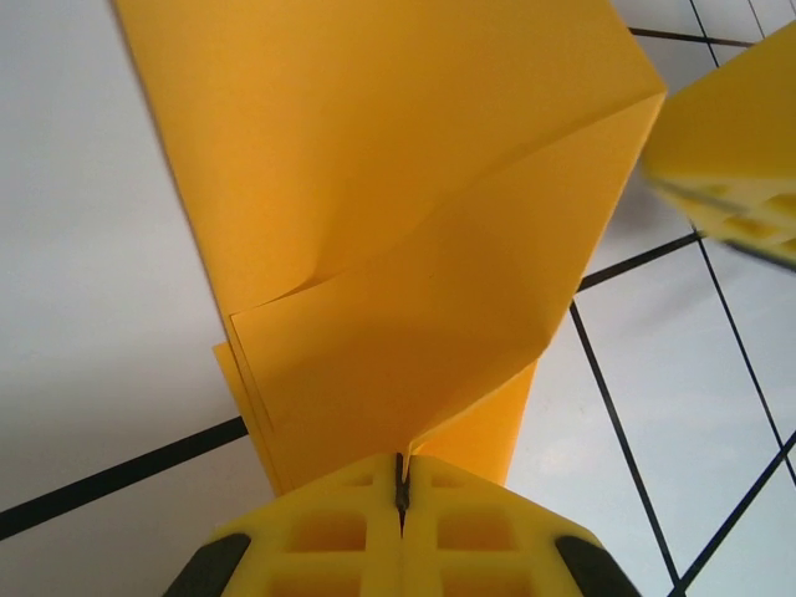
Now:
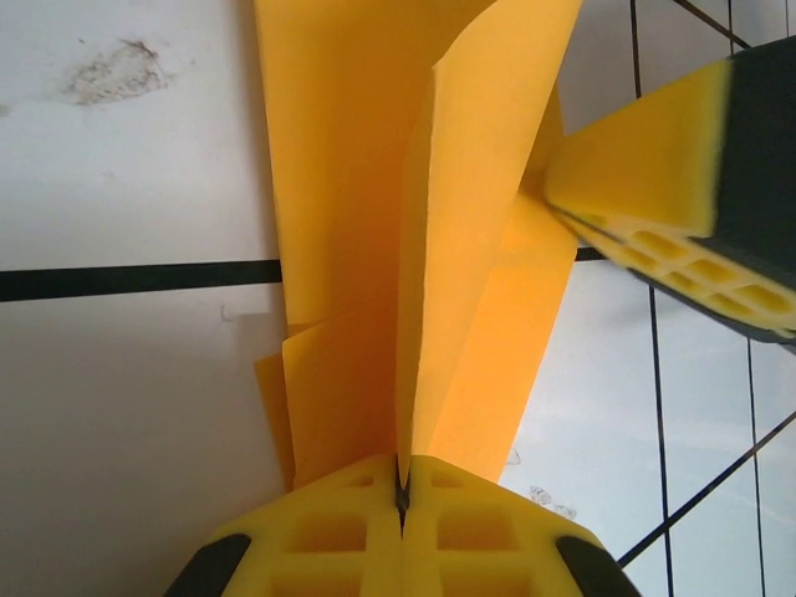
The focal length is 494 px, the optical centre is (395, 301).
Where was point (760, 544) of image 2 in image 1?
out of view
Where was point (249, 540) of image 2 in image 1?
on the gripper
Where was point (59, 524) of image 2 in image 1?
out of view
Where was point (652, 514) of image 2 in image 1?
[654, 584]
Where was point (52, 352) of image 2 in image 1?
out of view
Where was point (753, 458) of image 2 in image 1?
[784, 463]
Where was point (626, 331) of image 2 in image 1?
[557, 391]
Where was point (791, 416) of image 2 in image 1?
out of view
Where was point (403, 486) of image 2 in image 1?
on the gripper
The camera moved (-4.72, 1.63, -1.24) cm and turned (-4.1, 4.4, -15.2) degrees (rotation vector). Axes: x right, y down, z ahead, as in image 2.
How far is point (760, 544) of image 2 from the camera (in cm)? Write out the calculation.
Match in image 1: out of view, so can't triangulate
Depth by eye ~ 24.2 cm
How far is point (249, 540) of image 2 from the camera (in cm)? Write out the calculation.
Match in image 1: it moves with the camera, so can't triangulate
Depth by eye ~ 6.3 cm
